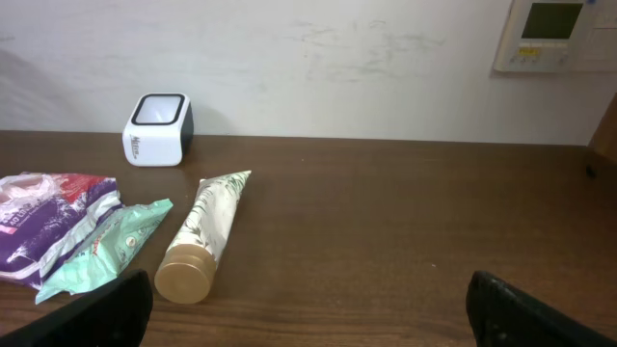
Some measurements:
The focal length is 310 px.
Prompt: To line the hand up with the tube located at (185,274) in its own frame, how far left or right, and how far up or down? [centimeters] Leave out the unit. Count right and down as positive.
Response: -10.5, 12.1

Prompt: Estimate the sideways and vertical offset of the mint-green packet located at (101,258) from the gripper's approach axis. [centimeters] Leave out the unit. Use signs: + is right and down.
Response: -18.5, 11.6

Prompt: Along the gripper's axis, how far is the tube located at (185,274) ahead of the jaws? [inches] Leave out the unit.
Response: 5.4

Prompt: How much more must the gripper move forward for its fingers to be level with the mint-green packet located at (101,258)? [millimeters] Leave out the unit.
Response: 149

